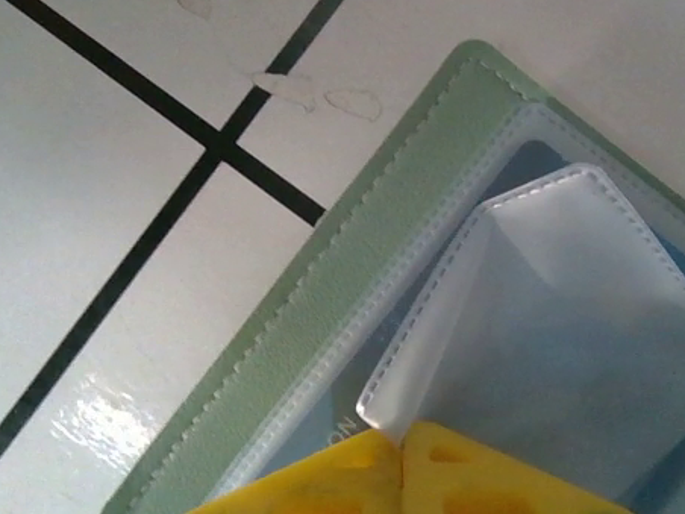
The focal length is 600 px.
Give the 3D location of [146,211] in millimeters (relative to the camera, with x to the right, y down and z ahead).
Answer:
(-36, -8, 112)

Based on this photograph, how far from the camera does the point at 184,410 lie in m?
0.11

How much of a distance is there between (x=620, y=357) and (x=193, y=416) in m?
0.07

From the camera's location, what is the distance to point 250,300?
0.356ft

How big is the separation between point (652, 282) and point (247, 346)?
68 mm

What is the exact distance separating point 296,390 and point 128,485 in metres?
0.04

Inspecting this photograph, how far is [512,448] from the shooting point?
0.09 metres

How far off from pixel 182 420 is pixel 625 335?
0.08 m

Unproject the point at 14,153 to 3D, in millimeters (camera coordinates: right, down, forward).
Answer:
(-61, -19, 115)

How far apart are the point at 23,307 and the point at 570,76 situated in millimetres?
108

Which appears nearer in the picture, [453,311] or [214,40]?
[453,311]

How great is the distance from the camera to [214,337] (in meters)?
0.11

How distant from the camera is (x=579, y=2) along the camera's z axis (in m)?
0.10

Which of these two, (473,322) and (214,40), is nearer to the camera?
(473,322)

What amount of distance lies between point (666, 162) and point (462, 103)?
38 mm

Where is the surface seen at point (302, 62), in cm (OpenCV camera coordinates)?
(-0.7, -3.6, 11.0)

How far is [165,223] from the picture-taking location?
111 millimetres

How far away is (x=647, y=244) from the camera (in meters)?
0.08

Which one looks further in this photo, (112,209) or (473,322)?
(112,209)

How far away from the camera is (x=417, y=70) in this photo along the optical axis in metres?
0.11

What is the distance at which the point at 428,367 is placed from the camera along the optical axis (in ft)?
0.30
